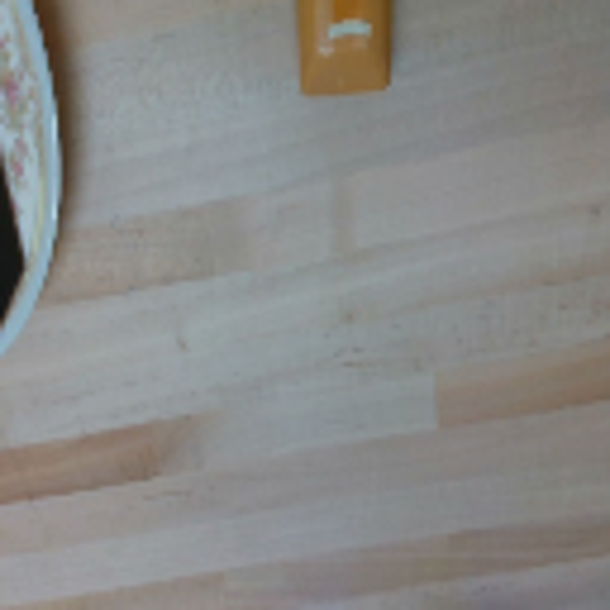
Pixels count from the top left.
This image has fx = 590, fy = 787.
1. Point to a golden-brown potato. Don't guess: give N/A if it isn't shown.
N/A
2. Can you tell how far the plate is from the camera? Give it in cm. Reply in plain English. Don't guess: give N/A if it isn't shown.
I'd estimate 33.2 cm.
